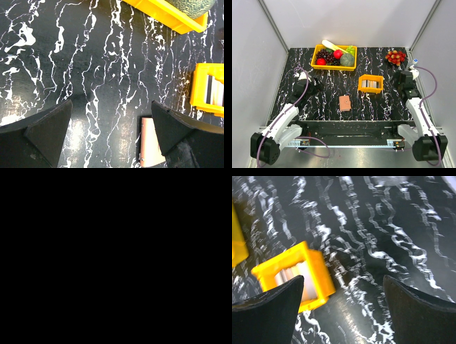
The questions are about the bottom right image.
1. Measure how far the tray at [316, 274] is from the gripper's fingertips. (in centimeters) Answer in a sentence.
The separation between the fingertips and the tray at [316, 274] measures 10.9 cm.
